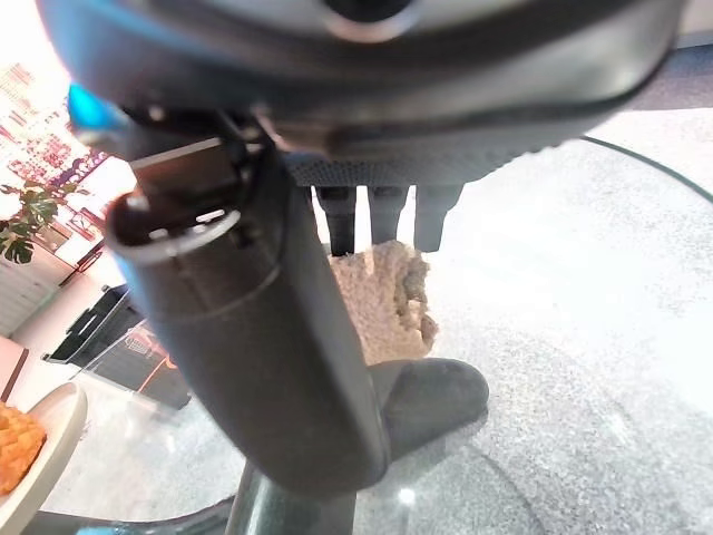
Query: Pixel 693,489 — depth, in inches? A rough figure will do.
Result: 13 inches.
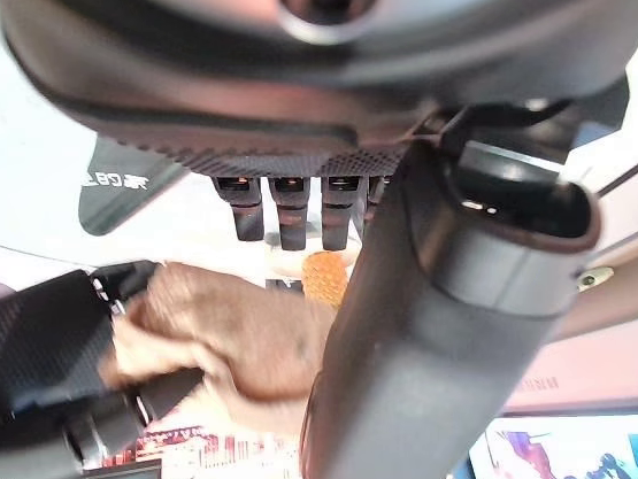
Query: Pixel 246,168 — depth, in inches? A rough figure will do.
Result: 4 inches.
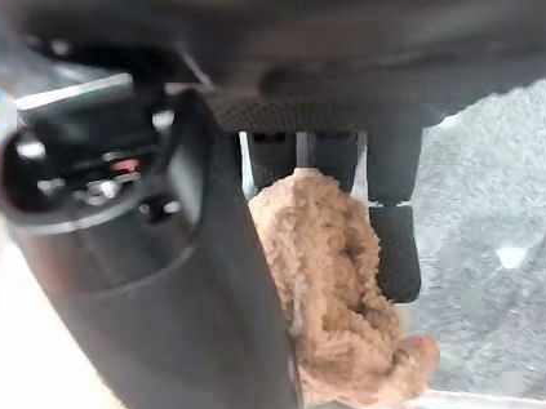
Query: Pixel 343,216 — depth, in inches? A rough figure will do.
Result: 5 inches.
